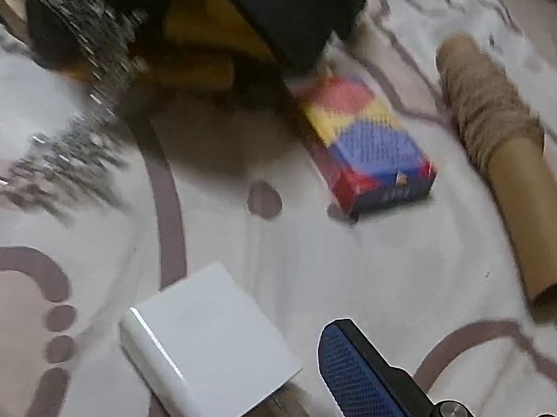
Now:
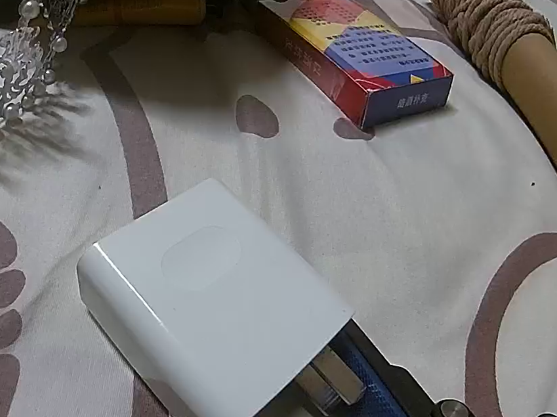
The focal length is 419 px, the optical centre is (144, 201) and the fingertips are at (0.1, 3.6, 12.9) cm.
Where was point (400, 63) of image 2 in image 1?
[391, 162]
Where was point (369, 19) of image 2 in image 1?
[376, 108]
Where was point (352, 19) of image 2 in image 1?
[360, 109]
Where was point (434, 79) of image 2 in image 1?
[417, 179]
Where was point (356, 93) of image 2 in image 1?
[348, 188]
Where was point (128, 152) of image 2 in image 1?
[159, 216]
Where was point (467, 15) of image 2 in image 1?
[466, 110]
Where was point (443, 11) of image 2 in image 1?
[449, 95]
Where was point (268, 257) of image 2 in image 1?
[251, 323]
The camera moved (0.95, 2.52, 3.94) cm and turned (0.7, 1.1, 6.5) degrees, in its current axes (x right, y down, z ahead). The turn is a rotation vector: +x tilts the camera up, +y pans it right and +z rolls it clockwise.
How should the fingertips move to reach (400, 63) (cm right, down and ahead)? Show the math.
Match in image 1: (391, 162)
Lens distortion: too large to triangulate
Depth by eye ≈ 14.5 cm
Right of the camera ≈ 10.7 cm
Down from the camera ≈ -5.8 cm
From the fingertips = (right, down, depth) - fingertips = (10.7, -5.8, 14.5) - (0.1, 3.6, 12.9) = (10.6, -9.4, 1.6) cm
Between the fingers? no
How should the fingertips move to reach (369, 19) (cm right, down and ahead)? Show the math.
Match in image 1: (376, 108)
Lens distortion: too large to triangulate
Depth by eye ≈ 17.2 cm
Right of the camera ≈ 11.2 cm
Down from the camera ≈ -9.1 cm
From the fingertips = (right, down, depth) - fingertips = (11.2, -9.1, 17.2) - (0.1, 3.6, 12.9) = (11.1, -12.7, 4.3) cm
Between the fingers? no
